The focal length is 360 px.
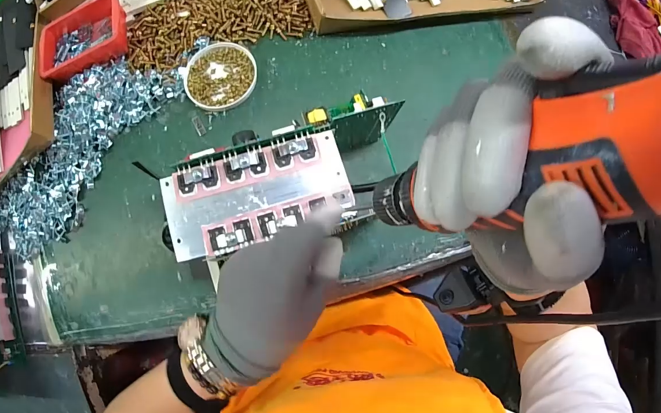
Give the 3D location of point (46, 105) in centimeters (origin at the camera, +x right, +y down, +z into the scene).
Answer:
(-40.1, -13.2, 36.9)

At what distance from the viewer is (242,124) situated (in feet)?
1.440

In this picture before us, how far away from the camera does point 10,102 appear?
0.373 meters

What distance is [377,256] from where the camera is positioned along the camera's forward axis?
434mm

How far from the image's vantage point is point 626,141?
69 mm

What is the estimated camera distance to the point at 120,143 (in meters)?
0.419

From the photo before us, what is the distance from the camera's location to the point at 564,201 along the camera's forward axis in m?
0.080

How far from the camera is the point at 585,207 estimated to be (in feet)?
0.262

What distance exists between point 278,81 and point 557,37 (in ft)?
1.363

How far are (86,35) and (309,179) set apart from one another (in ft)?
1.443

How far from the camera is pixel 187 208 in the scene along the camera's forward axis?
30.5 cm

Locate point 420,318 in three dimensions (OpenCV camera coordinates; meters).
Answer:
(0.131, 0.165, 0.493)

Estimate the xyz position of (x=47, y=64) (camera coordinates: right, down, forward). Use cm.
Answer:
(-42.0, -20.0, 37.1)

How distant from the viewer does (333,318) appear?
0.479m
